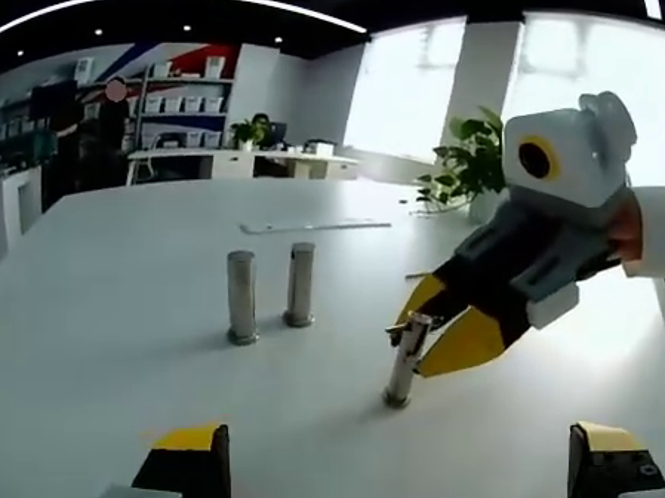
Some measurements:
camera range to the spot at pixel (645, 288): 58 cm
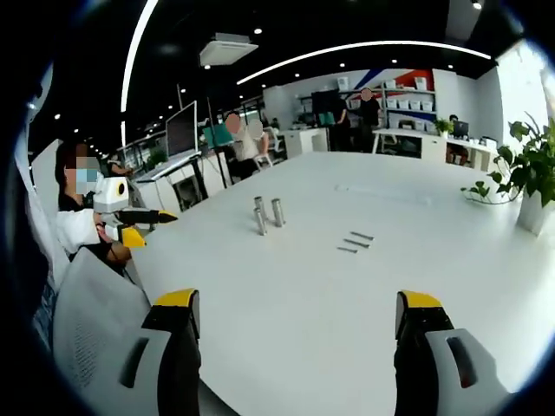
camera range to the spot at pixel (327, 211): 46 cm
